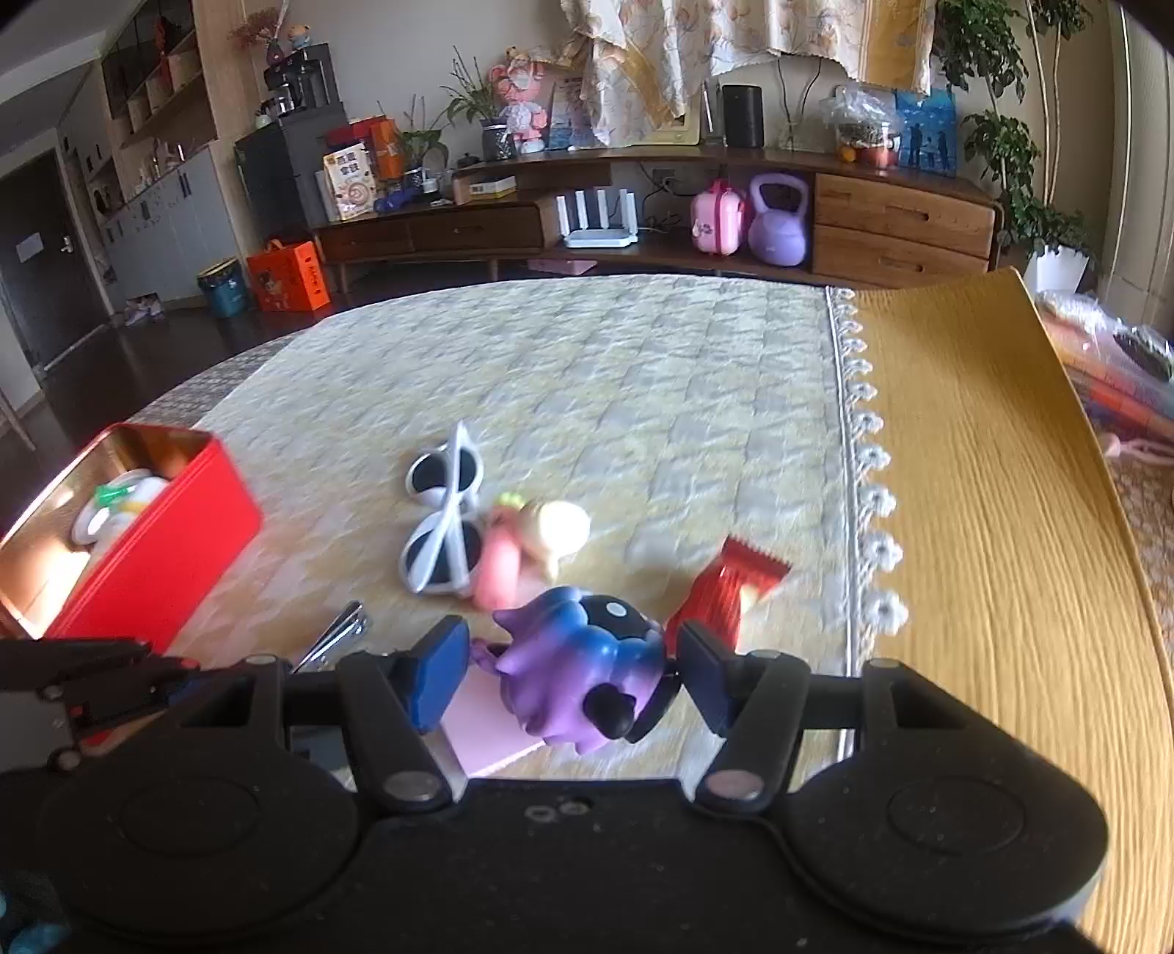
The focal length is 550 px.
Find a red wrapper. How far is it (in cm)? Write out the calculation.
Pixel: (726, 588)
Endpoints: (692, 584), (741, 619)
Size in pixels = sqrt((741 - 692)**2 + (619 - 584)**2) = 60 px
Physical size ~ 2.3 cm
Distance = focal length * physical size / size in pixels = 550 * 2.3 / 60 = 21.1 cm
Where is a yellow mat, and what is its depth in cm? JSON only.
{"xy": [992, 468], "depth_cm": 24.7}
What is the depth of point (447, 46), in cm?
151.2
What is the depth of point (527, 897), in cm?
4.1
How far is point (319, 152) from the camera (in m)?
1.850
